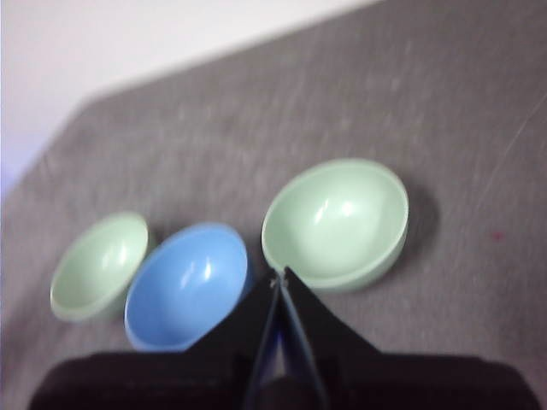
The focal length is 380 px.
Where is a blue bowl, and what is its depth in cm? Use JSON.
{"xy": [194, 278], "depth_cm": 43.4}
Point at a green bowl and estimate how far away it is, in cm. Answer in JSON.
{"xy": [337, 221], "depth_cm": 40.0}
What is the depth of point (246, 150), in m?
0.560
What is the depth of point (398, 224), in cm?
33.3
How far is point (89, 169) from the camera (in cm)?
74.7
